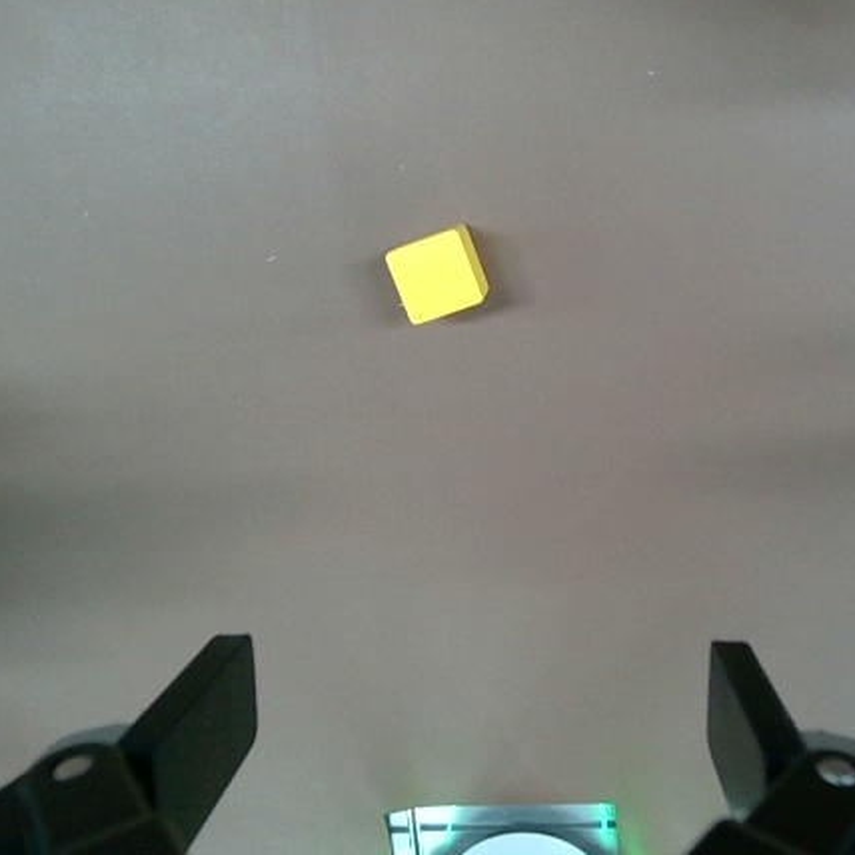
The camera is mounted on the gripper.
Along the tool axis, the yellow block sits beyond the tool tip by 33.9 centimetres.
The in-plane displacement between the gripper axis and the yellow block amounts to 5.2 centimetres to the left and 9.0 centimetres up.
